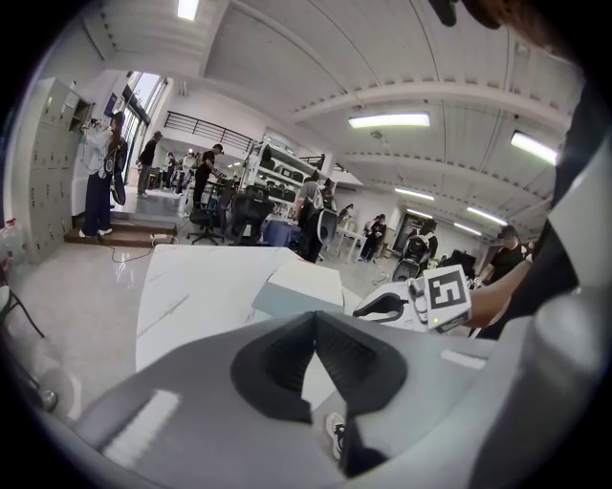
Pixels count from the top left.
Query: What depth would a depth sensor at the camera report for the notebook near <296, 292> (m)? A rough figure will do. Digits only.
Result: 0.3
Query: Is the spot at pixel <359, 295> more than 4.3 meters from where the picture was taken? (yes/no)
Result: no
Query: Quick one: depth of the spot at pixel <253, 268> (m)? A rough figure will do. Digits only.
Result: 0.6
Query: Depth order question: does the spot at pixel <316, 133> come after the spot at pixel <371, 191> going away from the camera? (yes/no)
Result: no
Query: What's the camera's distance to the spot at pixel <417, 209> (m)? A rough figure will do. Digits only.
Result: 4.7
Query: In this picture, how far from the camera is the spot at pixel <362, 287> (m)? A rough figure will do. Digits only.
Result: 2.5
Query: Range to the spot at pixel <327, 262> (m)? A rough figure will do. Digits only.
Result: 3.3
